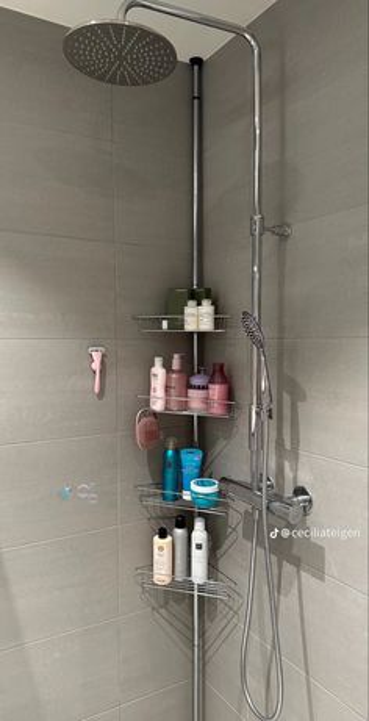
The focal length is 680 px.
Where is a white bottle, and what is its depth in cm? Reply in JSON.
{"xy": [199, 552], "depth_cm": 191.4}
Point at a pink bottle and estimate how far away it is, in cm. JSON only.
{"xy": [219, 391], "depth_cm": 188.8}
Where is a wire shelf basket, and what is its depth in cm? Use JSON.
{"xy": [175, 324], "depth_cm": 194.9}
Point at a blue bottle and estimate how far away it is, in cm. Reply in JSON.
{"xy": [171, 471], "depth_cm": 197.2}
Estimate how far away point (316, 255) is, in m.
1.656
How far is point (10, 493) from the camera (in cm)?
181.2
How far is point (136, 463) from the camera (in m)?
1.998
